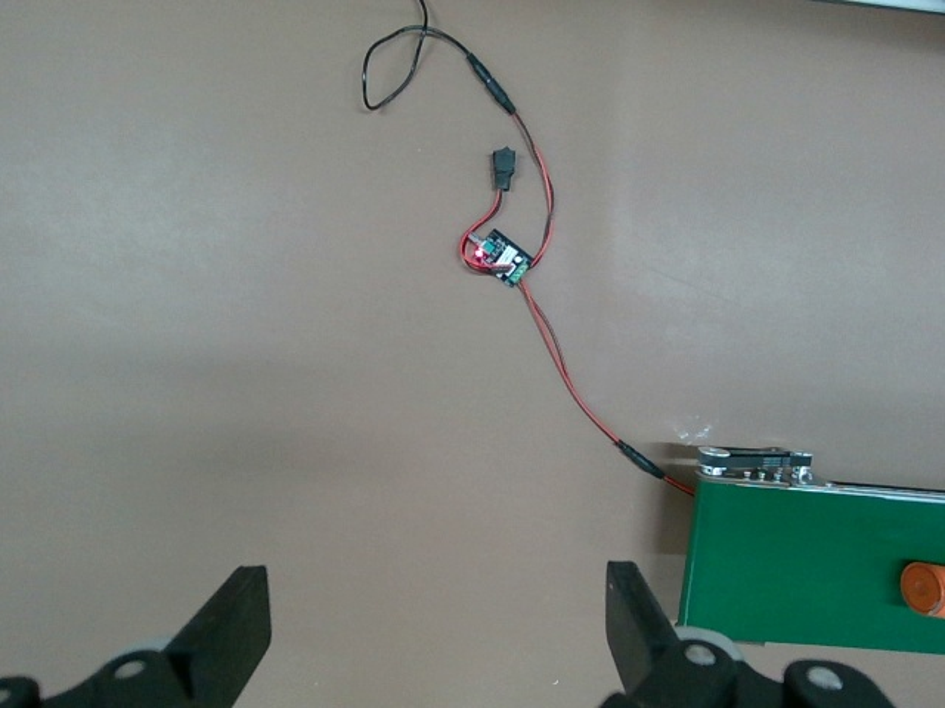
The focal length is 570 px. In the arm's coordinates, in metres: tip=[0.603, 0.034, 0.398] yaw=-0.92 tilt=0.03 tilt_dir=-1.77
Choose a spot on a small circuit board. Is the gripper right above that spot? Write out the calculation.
Small circuit board: pixel (502, 261)
Going straight down, the gripper lands at: (458, 377)
Gap right in the image: about 0.045 m
Gap up in the image: about 0.112 m
Image right, in the arm's axes = (cos(yaw), sin(yaw)) = (cos(-0.92), sin(-0.92)) = (0.606, -0.796)
Image up, in the arm's axes = (-sin(yaw), cos(yaw)) = (0.796, 0.606)
Move = gap right * image right + gap up * image up = 0.045 * (0.606, -0.796) + 0.112 * (0.796, 0.606) = (0.116, 0.032) m
Goal = tip + move = (0.603, 0.034) + (0.116, 0.032) = (0.719, 0.066) m
Distance to move = sqrt(0.116^2 + 0.032^2) = 0.120 m
Lined up (within 0.02 m)? 0.120 >= 0.02, so no
